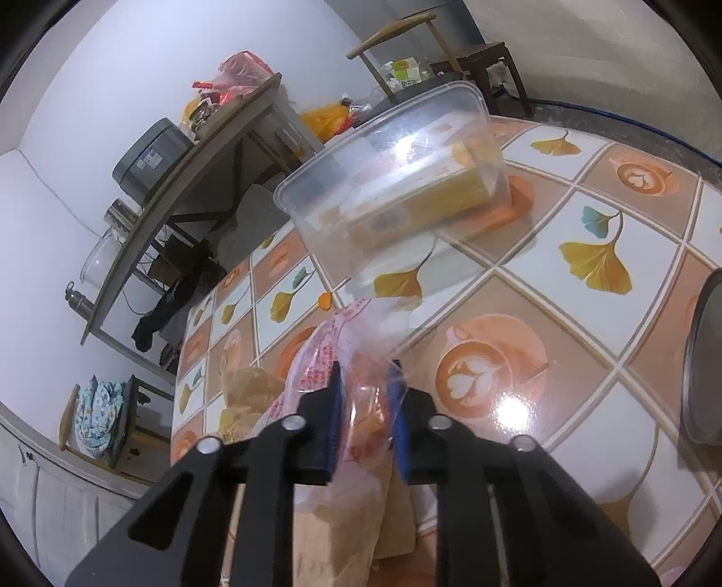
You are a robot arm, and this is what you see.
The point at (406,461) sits 0.067 meters from the camera.
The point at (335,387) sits 0.100 meters from the camera.
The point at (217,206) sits 1.435 meters from the camera.
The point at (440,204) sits 0.163 meters from the camera.
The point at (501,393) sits 0.101 meters from the camera.
